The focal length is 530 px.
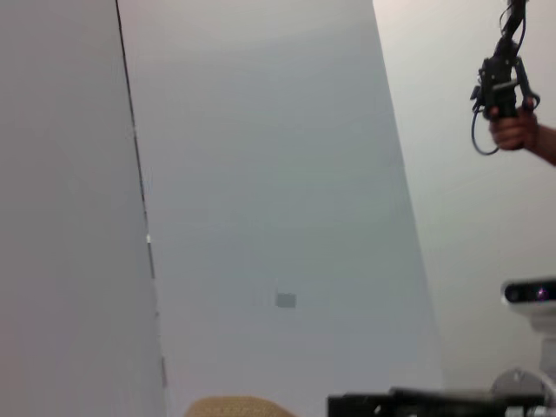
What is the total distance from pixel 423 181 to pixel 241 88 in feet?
2.731

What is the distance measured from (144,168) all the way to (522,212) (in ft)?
3.325

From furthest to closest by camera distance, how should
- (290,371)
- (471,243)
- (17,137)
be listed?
(471,243)
(290,371)
(17,137)

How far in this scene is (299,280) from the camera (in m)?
0.768

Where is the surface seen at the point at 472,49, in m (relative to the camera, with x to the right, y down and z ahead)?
(0.540, -0.438, 1.444)

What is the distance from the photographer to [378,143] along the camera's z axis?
774 mm

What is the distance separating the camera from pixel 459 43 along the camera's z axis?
4.805 feet

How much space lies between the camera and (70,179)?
2.198ft

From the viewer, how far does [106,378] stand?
2.201 feet

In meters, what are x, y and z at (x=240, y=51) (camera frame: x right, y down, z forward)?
(-0.049, -0.244, 0.813)

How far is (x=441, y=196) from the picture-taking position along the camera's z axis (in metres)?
1.461

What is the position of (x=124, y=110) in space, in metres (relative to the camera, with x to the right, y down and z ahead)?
(-0.223, -0.152, 0.806)

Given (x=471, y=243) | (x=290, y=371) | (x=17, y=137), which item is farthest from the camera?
(x=471, y=243)

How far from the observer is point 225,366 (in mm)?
770

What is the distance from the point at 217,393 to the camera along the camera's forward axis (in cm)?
76.8

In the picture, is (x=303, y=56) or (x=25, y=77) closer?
(x=25, y=77)

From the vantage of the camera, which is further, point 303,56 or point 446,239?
point 446,239

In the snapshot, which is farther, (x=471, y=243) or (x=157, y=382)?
(x=471, y=243)

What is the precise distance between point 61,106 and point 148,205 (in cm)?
19.7

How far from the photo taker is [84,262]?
669mm

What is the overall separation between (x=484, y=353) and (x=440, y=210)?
1.273 feet

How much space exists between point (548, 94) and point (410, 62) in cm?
37.2

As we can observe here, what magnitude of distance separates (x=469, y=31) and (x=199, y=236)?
3.480 feet
